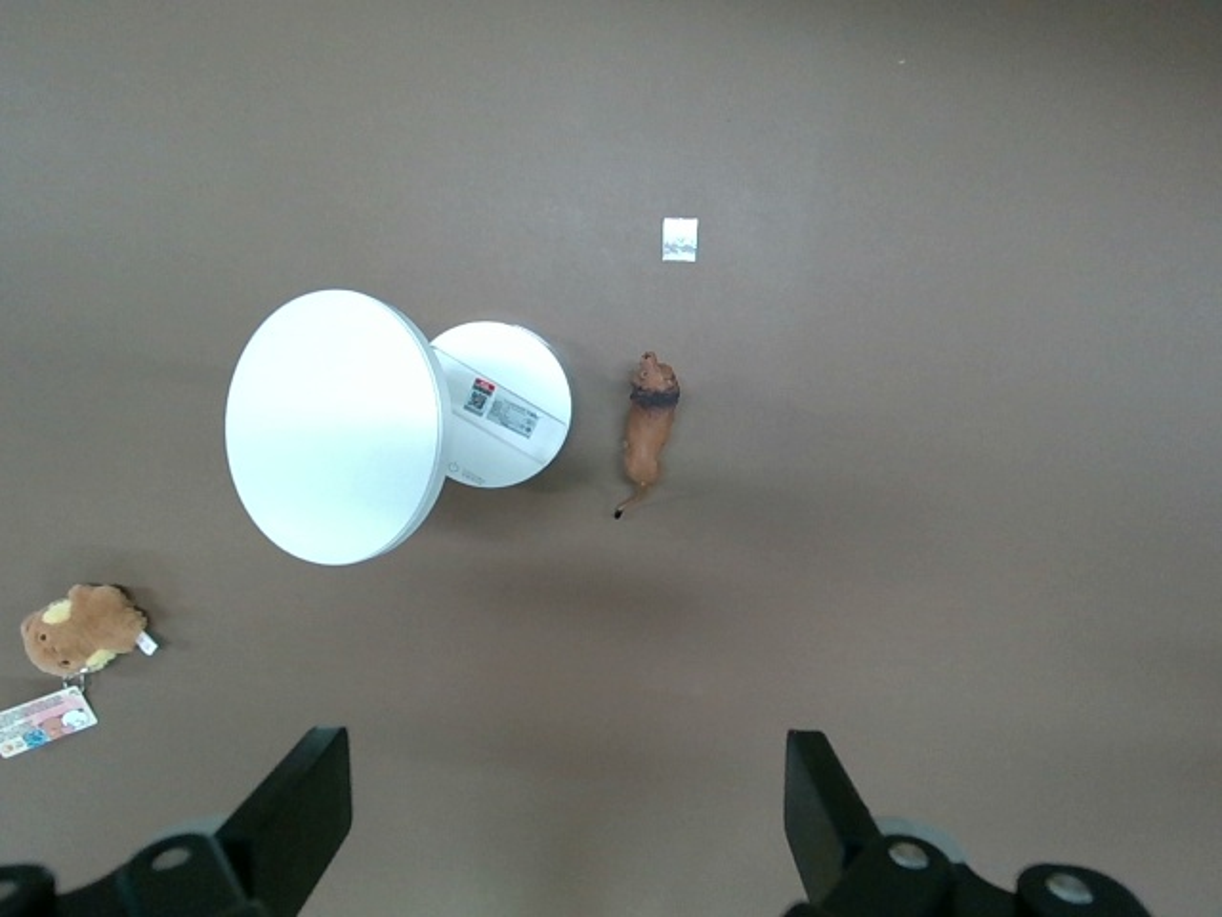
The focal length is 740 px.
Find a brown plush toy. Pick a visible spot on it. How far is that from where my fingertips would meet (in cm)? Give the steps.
Where the fingertips would meet: pixel (570, 746), depth ~ 16.4 cm
Brown plush toy: pixel (96, 625), depth ~ 55.7 cm
Forward = object depth - fingertip depth = 55.7 - 16.4 = 39.3 cm
Right of the fingertips ~ -38.5 cm
Down from the fingertips ~ 5.8 cm
Straight-line distance = sqrt(forward**2 + right**2 + down**2) = sqrt(39.3**2 + (-38.5)**2 + 5.8**2) = 55.3 cm
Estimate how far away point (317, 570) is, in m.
0.577
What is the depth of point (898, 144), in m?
0.515
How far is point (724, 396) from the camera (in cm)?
55.0
